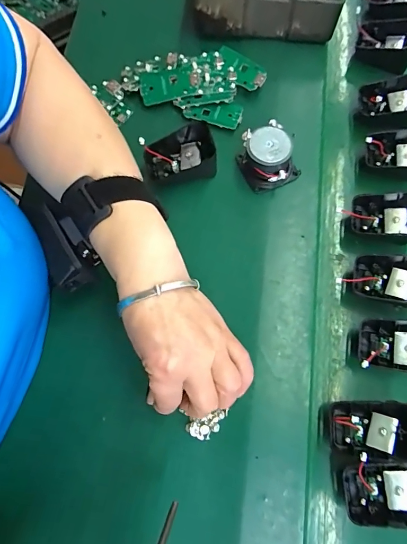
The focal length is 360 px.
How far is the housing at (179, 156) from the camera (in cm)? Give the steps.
Opposite edges: (143, 152), (216, 152)
Physical size ≈ 7.2 cm
Size in the image = 216 − 143 = 73 px
Depth = focal length × physical size / size in the image = 360 × 7.2 / 73 = 35.5 cm
